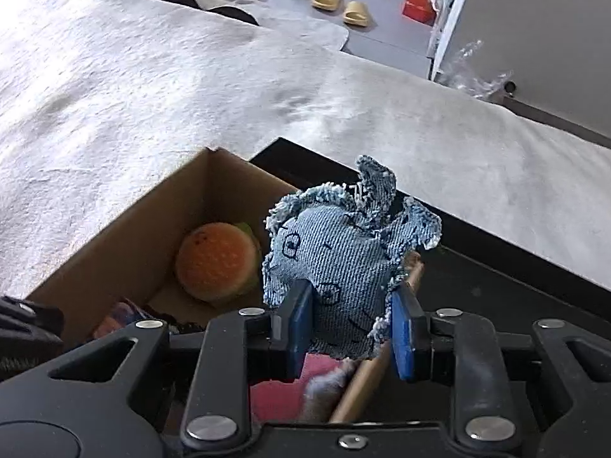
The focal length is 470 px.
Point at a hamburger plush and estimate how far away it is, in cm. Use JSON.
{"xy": [216, 260], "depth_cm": 27.8}
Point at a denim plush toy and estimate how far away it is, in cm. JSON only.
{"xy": [339, 267], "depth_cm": 12.7}
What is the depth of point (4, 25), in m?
0.528
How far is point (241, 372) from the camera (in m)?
0.071
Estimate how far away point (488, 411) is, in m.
0.061
